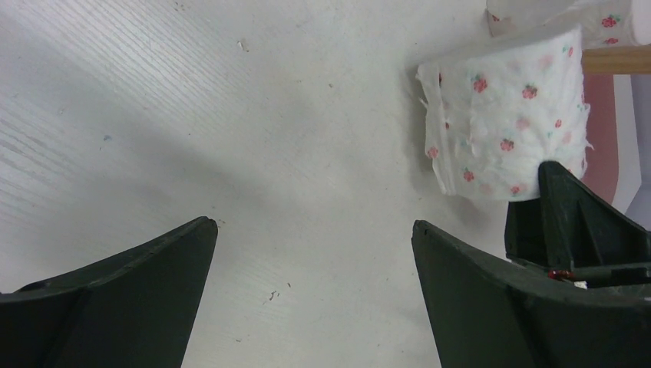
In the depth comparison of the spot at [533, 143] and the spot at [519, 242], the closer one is the spot at [533, 143].
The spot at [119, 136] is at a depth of 187 mm.
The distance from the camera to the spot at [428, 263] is 125 mm.
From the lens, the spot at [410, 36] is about 282 mm away.
